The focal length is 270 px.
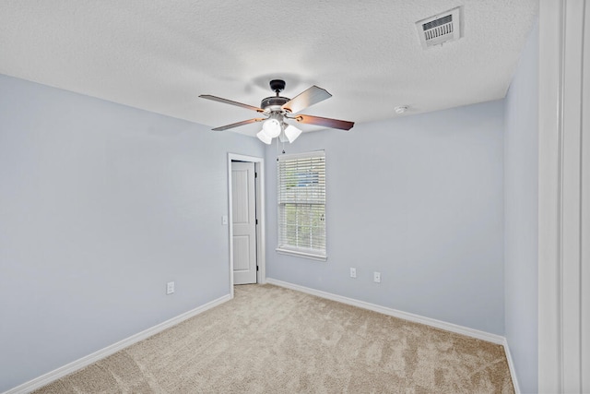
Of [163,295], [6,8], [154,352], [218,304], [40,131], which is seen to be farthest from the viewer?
[218,304]

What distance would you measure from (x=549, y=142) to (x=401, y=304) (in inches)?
125

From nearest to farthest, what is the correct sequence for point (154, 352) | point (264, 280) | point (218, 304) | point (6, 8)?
point (6, 8)
point (154, 352)
point (218, 304)
point (264, 280)

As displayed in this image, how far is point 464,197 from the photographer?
283 centimetres

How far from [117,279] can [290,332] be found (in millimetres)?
1885

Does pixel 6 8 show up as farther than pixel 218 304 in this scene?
No

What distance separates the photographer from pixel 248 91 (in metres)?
2.39

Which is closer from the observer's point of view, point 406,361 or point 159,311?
point 406,361

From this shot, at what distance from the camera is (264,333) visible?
2.93m

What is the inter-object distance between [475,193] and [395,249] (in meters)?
1.07

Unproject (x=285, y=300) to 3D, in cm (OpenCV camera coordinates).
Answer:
(-14, 148, 381)

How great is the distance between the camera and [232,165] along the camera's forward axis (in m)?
4.40

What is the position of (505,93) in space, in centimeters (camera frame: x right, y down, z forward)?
(195, -96, 247)

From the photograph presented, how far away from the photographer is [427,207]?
3061 millimetres

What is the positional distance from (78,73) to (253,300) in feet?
10.5

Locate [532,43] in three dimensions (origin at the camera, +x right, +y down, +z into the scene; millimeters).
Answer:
(1352, -871, 1515)

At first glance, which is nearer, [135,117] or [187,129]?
[135,117]

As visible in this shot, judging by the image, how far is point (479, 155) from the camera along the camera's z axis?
8.98ft

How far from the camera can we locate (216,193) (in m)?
3.72

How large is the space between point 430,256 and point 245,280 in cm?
290

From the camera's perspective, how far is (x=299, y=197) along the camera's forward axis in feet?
13.8

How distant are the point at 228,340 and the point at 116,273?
1.32m

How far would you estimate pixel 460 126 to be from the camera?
9.30ft
